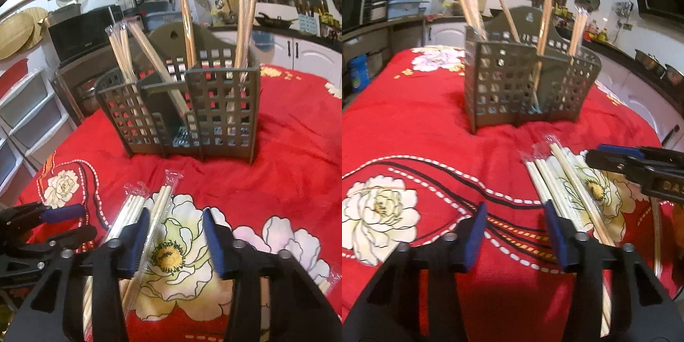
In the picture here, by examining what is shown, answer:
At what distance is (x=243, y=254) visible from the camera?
67 millimetres

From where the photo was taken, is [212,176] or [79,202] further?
[79,202]

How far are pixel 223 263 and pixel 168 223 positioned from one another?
88 millimetres

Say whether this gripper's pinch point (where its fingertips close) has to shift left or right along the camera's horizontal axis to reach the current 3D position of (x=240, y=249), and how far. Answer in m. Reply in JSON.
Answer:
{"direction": "right", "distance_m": 0.031}

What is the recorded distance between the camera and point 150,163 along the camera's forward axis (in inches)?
8.12

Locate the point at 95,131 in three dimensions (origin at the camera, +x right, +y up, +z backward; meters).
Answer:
(-0.168, 0.087, -0.326)

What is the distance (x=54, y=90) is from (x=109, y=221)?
0.88m

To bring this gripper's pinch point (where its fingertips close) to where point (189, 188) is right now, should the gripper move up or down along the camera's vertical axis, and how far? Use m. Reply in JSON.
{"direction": "up", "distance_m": 0.020}

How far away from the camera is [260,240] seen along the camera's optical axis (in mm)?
113

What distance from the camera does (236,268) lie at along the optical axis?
6.1 centimetres

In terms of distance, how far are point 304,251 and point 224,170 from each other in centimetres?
12.0

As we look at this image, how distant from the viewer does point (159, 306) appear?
0.10 meters

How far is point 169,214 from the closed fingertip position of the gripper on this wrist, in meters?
0.03

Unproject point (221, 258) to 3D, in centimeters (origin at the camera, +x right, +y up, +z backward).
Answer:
(2.5, -4.4, -7.0)

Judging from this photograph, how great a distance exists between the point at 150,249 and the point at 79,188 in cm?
15.7

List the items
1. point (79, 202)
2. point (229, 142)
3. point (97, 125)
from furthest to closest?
point (97, 125) > point (79, 202) > point (229, 142)

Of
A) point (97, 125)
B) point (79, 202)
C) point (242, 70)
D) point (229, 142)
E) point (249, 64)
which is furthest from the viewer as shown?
point (97, 125)

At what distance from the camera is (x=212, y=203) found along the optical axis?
0.495 feet

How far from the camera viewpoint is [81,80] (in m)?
0.68

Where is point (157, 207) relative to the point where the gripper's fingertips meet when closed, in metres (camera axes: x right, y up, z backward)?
(-0.019, 0.002, -0.029)

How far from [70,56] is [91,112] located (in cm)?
36.7

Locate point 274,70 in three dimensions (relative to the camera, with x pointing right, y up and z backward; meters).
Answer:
(0.284, 0.283, -0.318)

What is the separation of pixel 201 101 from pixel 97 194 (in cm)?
17.1

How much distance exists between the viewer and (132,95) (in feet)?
0.51

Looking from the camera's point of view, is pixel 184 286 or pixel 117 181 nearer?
pixel 184 286

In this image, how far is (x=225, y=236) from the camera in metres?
0.09
